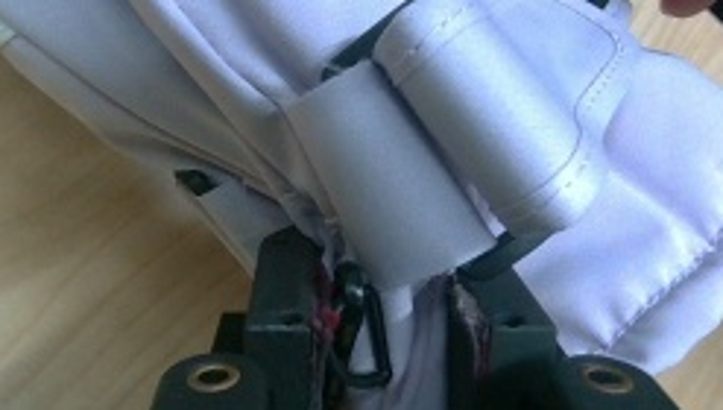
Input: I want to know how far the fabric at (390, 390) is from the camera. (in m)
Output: 0.089 m, roughly.
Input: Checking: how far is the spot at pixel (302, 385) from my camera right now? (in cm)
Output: It's roughly 7.7 cm from the lens.
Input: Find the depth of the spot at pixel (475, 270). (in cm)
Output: Around 8.8 cm.
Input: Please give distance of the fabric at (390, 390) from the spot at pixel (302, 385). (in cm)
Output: Around 1.7 cm.
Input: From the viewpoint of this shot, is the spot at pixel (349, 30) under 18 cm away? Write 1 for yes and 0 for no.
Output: 1
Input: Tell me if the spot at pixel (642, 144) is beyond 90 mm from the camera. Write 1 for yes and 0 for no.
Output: 1
